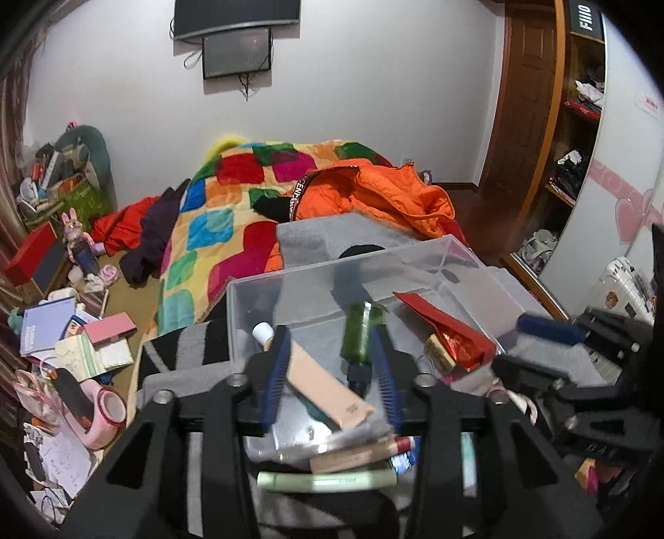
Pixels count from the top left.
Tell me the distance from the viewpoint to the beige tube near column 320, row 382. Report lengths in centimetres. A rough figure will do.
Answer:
Somewhere near 20 cm.
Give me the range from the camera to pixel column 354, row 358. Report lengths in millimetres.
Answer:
Close to 213 mm.
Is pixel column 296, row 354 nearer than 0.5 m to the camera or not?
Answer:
Yes
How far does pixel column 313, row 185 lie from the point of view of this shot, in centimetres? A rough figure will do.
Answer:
Roughly 57 cm.
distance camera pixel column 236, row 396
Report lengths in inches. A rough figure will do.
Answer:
Close to 3 in.
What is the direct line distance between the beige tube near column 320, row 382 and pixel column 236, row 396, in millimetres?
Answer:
That's roughly 143 mm.
